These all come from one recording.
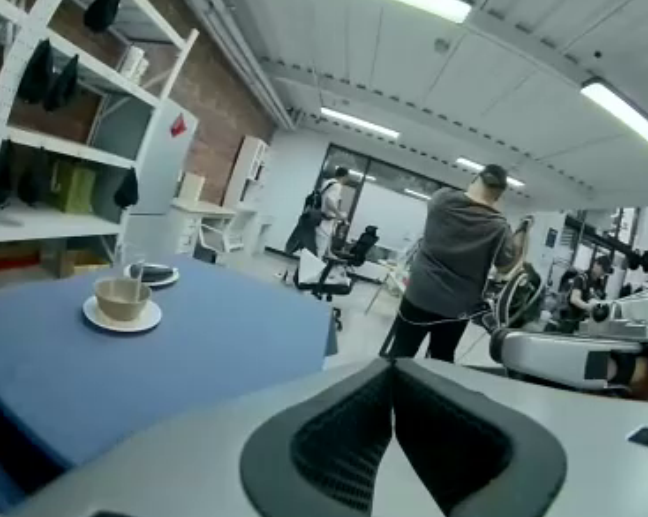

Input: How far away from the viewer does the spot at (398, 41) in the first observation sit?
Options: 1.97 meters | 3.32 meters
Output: 1.97 meters
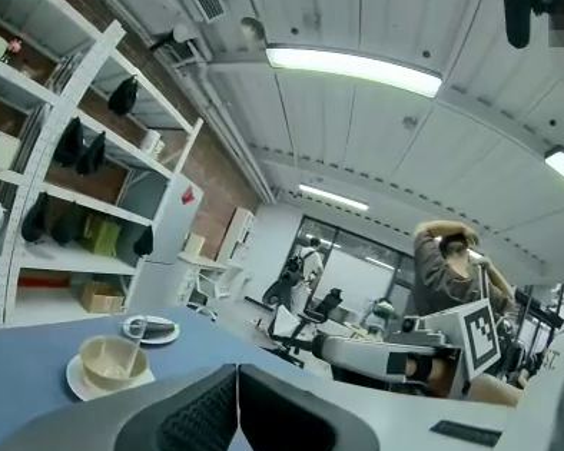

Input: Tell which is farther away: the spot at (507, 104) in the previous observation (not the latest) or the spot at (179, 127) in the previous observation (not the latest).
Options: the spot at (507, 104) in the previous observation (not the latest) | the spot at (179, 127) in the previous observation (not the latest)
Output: the spot at (507, 104) in the previous observation (not the latest)
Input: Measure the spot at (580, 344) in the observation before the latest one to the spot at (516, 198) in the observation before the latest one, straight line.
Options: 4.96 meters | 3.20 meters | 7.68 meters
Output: 4.96 meters
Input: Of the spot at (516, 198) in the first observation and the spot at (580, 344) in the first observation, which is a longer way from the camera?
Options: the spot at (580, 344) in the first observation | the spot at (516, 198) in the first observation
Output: the spot at (516, 198) in the first observation
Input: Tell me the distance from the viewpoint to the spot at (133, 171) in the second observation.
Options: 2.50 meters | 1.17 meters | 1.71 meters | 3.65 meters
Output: 1.71 meters
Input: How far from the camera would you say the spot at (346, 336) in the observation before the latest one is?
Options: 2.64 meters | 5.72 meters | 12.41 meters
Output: 2.64 meters
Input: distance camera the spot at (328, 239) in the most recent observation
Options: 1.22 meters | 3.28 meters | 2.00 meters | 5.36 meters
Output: 5.36 meters
